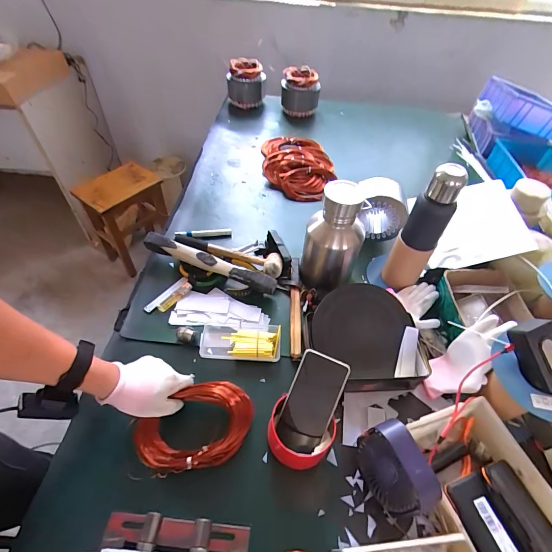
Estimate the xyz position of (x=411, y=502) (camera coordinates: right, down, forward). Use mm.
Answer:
(189, 316, 466)

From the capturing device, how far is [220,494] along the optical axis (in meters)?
0.522

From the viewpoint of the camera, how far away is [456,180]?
1.935 feet

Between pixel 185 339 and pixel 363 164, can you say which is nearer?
pixel 185 339

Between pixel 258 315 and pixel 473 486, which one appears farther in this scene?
pixel 258 315

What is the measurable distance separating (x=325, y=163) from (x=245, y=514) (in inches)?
37.15

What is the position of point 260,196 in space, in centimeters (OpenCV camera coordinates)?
(-4.7, -24.0, 100.6)

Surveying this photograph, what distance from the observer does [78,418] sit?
0.525 metres

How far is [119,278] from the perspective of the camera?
1782 mm

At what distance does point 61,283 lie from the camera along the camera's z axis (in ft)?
6.030

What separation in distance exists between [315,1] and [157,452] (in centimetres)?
164.1

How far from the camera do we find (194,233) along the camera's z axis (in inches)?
34.12

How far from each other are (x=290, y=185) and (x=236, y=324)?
20.49 inches

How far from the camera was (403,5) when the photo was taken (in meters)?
1.407

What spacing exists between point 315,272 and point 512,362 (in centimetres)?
38.9

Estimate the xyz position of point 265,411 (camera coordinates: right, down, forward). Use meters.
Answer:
(-0.019, 0.241, 0.595)

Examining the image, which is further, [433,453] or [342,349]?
[342,349]

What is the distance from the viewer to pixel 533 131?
3.749ft

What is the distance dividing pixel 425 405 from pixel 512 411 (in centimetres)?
14.3

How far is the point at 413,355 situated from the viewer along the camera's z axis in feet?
2.051

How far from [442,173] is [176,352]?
0.603 m

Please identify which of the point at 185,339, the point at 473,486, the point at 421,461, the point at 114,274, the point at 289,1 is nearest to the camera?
the point at 421,461

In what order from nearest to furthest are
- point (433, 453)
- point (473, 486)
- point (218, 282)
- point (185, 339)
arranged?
point (473, 486) → point (433, 453) → point (185, 339) → point (218, 282)
